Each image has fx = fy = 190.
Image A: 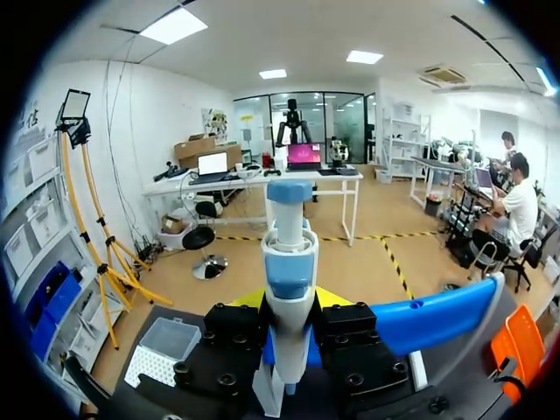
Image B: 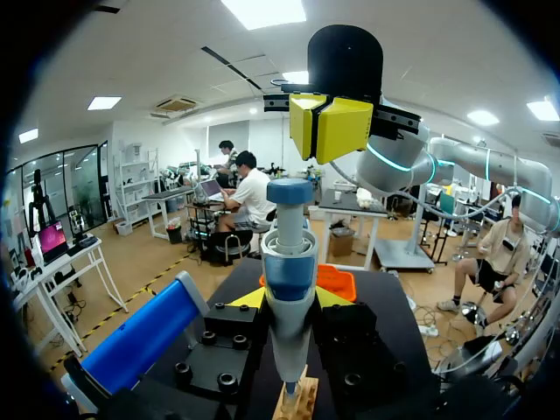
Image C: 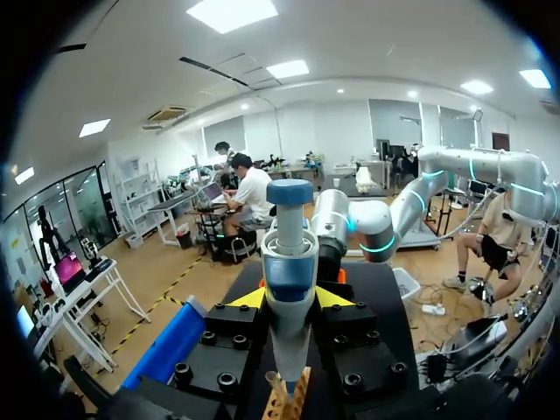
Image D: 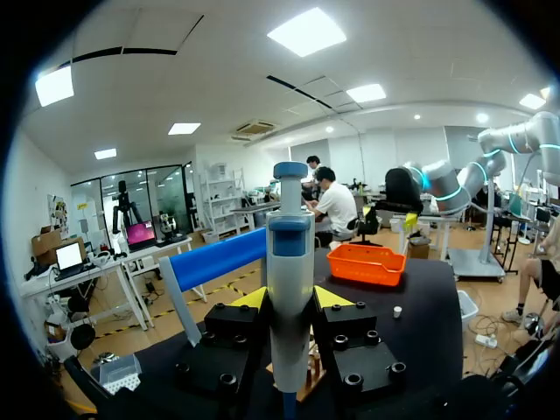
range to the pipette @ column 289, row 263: 0.08 m
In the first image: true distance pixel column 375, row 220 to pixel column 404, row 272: 0.99 m
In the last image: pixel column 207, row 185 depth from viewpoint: 4.25 m
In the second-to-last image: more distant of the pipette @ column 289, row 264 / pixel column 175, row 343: pixel column 175, row 343
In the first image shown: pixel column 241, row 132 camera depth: 5.17 m
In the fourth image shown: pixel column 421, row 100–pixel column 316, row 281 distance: 3.94 m
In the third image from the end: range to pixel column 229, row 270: 2.03 m
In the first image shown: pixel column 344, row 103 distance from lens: 4.58 m
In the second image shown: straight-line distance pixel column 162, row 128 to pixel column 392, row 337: 6.02 m
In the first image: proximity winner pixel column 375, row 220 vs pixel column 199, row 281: pixel column 199, row 281
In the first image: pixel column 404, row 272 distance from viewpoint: 1.41 m
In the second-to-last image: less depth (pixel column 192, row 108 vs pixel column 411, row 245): pixel column 411, row 245
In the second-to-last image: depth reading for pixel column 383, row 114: 4.16 m
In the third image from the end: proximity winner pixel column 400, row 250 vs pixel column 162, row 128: pixel column 400, row 250
